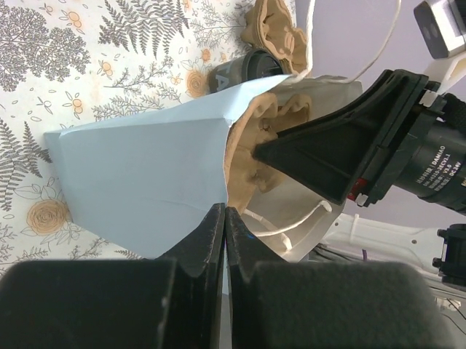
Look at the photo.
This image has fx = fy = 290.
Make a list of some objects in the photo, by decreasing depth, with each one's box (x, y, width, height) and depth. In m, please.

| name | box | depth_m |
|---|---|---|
| brown scalloped container | [241, 0, 66, 74] | 0.566 |
| black cylindrical can | [208, 49, 75, 44] | 0.419 |

